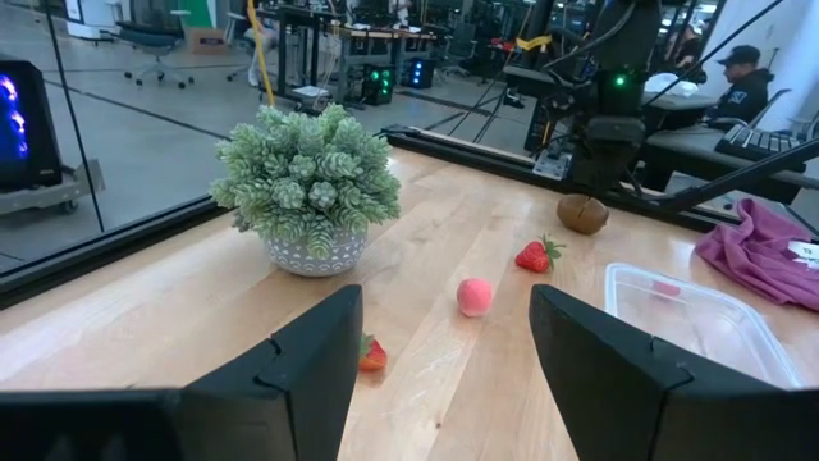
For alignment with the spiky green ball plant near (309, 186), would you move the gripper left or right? Left.
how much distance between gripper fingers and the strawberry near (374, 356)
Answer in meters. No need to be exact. Around 0.19m.
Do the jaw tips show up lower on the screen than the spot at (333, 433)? No.
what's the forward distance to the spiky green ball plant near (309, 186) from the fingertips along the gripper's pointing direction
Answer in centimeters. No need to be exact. Around 21cm.
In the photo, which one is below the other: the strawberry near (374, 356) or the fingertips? The strawberry near (374, 356).
